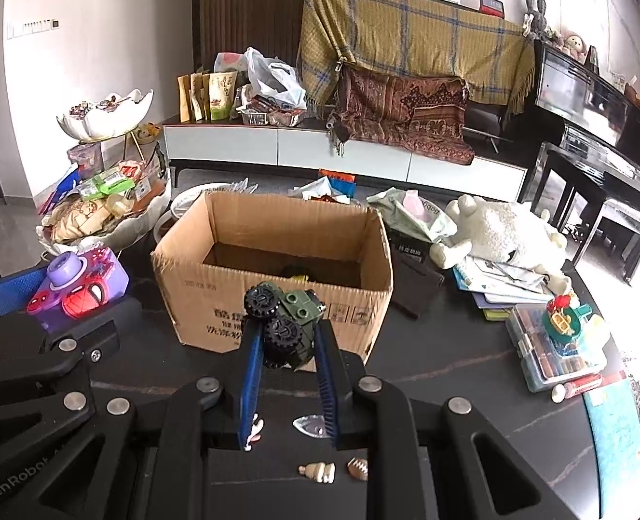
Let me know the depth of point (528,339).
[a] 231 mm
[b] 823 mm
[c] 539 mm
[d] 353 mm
d
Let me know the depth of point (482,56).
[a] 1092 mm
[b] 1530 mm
a
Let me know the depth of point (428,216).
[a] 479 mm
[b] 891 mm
a
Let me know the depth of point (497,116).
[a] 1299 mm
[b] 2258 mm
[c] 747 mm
a
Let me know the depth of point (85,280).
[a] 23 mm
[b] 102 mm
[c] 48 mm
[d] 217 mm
b
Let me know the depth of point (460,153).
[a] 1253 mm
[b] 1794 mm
a
